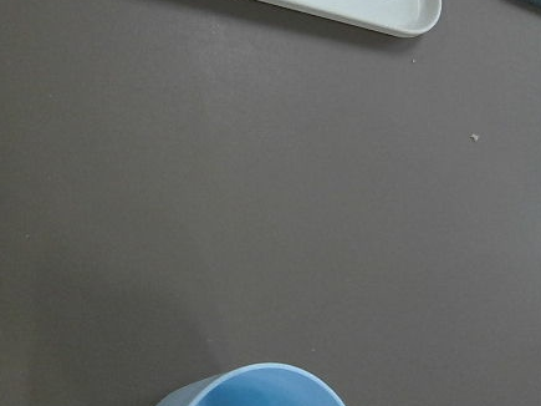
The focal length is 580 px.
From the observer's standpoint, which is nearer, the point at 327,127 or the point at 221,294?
the point at 221,294

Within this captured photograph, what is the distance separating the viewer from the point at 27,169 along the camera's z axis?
0.269 metres

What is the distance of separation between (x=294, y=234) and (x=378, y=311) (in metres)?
0.066

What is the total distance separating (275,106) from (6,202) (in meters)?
0.148

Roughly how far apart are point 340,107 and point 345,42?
0.046 meters

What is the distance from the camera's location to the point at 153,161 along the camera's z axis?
29.3 centimetres

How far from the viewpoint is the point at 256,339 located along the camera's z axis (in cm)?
29.3

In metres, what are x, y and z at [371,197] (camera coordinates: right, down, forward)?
(0.060, -0.003, 0.341)

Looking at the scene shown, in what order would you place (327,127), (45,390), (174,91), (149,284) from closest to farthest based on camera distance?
(45,390) < (149,284) < (174,91) < (327,127)

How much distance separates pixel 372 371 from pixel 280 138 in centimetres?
13.7

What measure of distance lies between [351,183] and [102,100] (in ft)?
0.477

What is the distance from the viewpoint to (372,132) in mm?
352

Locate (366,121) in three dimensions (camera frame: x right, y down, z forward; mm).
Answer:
(59, -50, 353)

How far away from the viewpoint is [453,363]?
0.337 m

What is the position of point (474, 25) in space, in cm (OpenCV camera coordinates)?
(14.9, -12.9, 41.2)

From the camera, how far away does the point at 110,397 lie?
0.261 m

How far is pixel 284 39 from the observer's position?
0.342m

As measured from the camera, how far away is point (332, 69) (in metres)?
0.351

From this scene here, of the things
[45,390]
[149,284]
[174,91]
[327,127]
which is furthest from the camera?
[327,127]

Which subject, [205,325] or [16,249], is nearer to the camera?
[16,249]

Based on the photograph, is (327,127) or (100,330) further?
(327,127)

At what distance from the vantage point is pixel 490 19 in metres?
0.421

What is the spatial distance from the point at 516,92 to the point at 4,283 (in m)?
0.354
